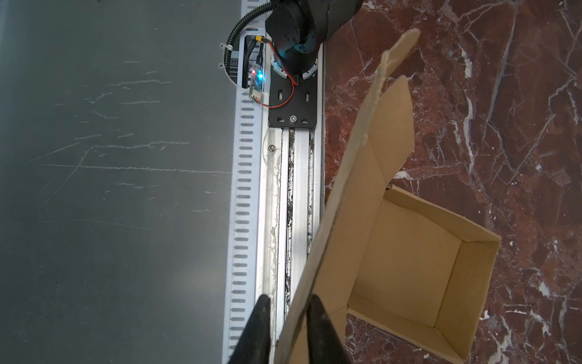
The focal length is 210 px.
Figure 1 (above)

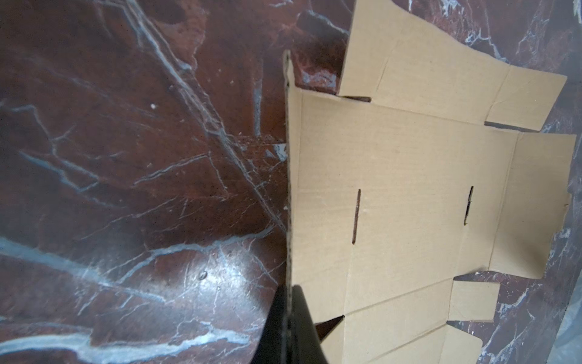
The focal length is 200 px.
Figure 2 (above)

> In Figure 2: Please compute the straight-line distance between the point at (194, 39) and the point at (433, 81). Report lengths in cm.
Approx. 16.2 centimeters
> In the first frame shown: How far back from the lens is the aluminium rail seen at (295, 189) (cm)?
Approx. 30.7 centimeters
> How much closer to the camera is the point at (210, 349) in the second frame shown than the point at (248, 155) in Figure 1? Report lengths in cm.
18.0 centimeters
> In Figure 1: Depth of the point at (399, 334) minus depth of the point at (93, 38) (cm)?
Approx. -5.2 centimeters
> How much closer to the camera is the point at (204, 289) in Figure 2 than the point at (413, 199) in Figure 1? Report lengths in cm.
16.1 centimeters
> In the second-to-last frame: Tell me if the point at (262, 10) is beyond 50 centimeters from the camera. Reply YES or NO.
NO
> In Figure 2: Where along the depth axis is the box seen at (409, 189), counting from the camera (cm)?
Approx. 16.6 centimeters
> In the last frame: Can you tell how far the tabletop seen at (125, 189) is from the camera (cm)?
Approx. 9.4 centimeters
